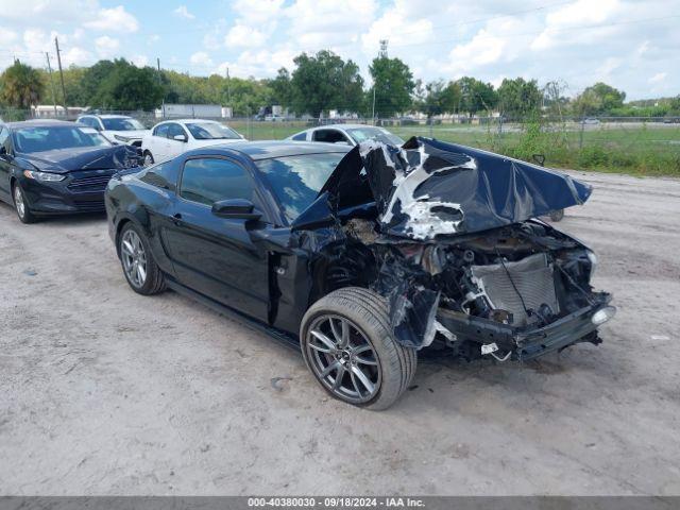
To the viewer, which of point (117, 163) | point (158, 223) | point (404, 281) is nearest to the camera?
point (404, 281)

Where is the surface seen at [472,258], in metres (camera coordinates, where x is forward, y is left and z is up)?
(3.58, -0.87, -0.02)

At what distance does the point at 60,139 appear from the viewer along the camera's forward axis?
32.0 ft

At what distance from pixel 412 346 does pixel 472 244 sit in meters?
0.88

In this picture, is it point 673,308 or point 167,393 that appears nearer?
point 167,393

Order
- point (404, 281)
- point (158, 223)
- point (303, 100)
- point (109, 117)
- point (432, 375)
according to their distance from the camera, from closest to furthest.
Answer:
point (404, 281) < point (432, 375) < point (158, 223) < point (109, 117) < point (303, 100)

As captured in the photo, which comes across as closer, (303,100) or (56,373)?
(56,373)

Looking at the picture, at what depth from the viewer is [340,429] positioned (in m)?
3.33

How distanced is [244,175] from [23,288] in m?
3.27

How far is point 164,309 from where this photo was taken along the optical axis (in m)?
5.24

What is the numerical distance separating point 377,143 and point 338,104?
53040 mm

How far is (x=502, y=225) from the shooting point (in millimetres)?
3400

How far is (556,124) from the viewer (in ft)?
57.9

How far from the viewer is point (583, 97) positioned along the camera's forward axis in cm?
1888

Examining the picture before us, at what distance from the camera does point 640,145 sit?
17.2 m

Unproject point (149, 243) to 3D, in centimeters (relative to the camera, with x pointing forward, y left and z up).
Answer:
(519, 181, 11)

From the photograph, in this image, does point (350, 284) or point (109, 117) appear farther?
point (109, 117)

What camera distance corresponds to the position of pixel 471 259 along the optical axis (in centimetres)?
357

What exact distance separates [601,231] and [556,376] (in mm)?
5250

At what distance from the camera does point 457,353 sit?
335cm

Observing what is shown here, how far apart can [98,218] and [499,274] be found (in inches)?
317

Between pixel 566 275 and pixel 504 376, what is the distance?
85cm

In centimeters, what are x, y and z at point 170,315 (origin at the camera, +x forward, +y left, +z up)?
(511, 158, -56)
